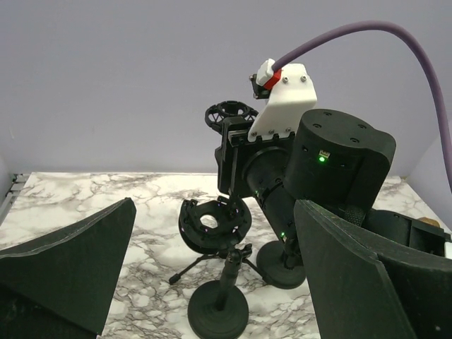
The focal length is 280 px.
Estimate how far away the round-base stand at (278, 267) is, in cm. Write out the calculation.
True size ≈ 10.3 cm
Edges: (260, 248), (296, 287)
Apparent size = sqrt((296 - 260)^2 + (287 - 248)^2) = 53 px
Distance from the camera = focal length * true size / apparent size = 280 * 10.3 / 53 = 54.4 cm
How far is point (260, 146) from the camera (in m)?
0.296
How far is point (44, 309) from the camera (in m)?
0.077
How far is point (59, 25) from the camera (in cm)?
50.3
